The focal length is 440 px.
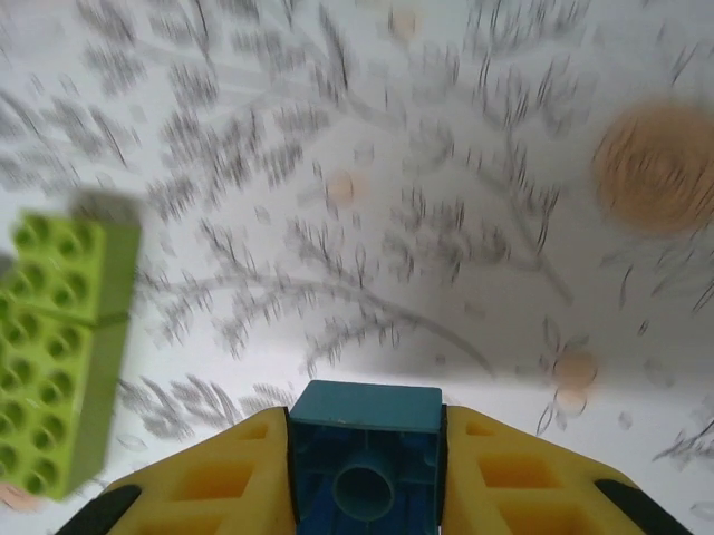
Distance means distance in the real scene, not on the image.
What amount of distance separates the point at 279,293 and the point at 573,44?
12.0 centimetres

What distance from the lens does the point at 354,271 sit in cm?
14.4

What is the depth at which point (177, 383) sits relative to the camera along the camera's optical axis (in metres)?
0.158

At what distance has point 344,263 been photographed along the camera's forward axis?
5.69 inches

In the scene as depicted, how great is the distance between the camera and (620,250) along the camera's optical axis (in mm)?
130

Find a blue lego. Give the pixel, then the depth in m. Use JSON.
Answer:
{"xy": [365, 478], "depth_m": 0.083}

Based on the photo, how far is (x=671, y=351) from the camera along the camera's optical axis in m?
0.130

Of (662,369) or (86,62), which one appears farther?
(86,62)

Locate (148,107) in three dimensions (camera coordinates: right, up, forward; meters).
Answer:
(-0.074, 0.056, 0.152)

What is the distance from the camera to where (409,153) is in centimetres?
13.8

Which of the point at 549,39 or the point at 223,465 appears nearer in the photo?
the point at 223,465

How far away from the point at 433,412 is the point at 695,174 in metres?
0.109

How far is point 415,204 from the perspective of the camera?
139mm

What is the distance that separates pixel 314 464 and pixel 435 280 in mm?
74

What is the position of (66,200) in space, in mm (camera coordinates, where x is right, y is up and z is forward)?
(-109, 25, 160)

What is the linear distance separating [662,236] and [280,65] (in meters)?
0.131

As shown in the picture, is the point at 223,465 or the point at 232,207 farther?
the point at 232,207

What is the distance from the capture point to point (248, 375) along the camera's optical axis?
153mm
